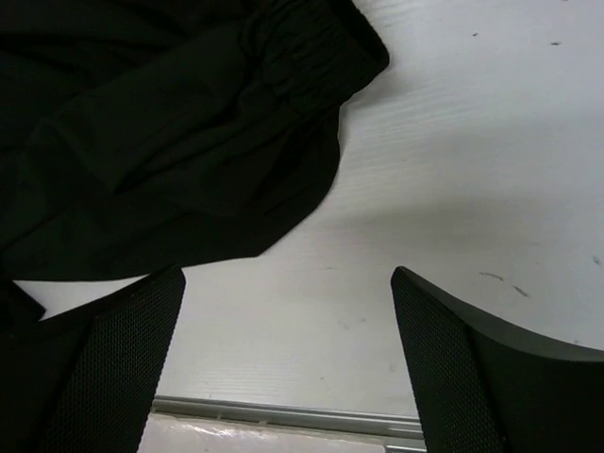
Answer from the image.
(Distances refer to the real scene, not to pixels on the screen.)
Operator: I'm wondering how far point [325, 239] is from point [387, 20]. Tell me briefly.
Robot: The distance separating point [387, 20] and point [325, 239] is roughly 5.7 inches.
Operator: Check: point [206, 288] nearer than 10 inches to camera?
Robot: no
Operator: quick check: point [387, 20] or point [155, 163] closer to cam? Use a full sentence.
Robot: Of point [387, 20] and point [155, 163], nearest the camera position is point [387, 20].
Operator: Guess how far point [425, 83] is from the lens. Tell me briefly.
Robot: The camera is separated from point [425, 83] by 8.2 inches.
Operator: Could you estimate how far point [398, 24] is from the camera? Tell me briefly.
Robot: Point [398, 24] appears at a camera distance of 7.9 inches.
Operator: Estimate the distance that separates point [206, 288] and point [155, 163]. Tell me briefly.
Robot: Between point [206, 288] and point [155, 163], the distance is 5.0 inches.
